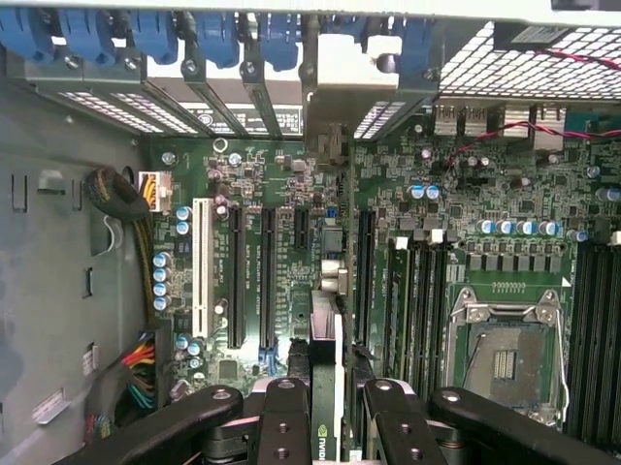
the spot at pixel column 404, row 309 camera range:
247 mm.
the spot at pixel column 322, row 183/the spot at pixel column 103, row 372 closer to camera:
The spot at pixel column 103, row 372.
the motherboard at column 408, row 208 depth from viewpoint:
242 mm.
